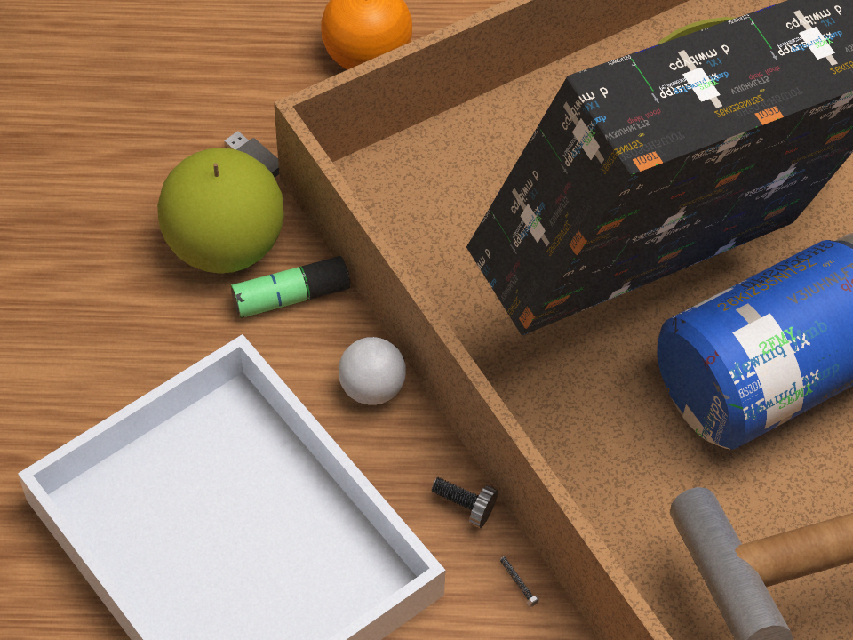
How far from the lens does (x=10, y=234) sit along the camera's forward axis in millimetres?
1239

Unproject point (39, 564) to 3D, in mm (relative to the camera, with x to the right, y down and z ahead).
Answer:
(-218, 137, 1114)

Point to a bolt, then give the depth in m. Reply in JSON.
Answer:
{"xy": [520, 582], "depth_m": 1.107}

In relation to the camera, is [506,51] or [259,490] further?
[506,51]

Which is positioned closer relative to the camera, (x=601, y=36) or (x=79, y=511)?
(x=79, y=511)

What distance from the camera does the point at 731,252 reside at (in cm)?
123.6

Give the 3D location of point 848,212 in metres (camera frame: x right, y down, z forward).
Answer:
(0.267, -0.068, 1.255)

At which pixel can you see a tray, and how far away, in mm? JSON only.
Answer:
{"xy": [230, 516], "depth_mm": 1129}

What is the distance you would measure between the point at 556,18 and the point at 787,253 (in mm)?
214

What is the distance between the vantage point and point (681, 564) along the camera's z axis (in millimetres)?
1117

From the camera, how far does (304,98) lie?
3.957 ft

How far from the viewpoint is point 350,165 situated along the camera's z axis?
4.163 ft

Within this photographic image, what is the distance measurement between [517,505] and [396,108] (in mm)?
288

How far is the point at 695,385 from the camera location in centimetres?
112.7

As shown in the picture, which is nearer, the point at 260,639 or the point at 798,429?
the point at 260,639

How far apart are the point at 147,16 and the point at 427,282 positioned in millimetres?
289

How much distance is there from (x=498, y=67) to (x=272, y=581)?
1.260 ft

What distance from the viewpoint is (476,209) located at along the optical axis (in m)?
1.251

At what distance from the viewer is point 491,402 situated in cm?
109.0
